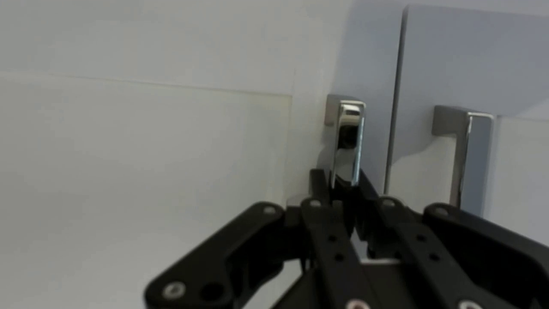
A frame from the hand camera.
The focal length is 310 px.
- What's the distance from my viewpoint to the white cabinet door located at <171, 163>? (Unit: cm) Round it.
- Approximately 18 cm.
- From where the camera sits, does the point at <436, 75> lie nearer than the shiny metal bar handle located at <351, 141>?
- Nope.
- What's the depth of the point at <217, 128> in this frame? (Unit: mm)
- Approximately 180 mm.
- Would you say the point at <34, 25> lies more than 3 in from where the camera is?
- Yep.
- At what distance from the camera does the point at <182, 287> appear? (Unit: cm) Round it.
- Approximately 8 cm.
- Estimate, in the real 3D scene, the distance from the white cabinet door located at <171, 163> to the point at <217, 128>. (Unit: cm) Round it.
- Approximately 3 cm.
